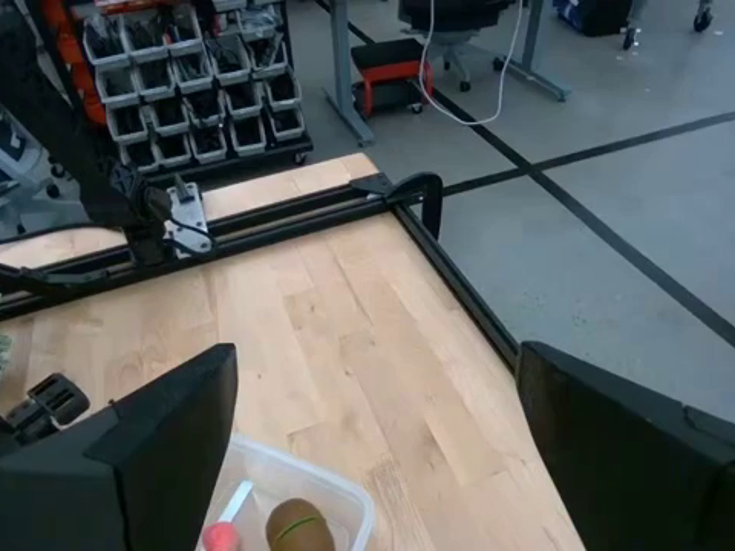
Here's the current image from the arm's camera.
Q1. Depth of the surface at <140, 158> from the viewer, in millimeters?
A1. The camera is 2206 mm from the surface at <140, 158>.

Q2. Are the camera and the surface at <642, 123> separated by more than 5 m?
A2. no

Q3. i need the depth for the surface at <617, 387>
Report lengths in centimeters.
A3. The camera is 8 cm from the surface at <617, 387>.

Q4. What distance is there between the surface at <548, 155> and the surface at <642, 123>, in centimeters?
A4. Approximately 60 cm.

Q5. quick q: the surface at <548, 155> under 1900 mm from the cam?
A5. no

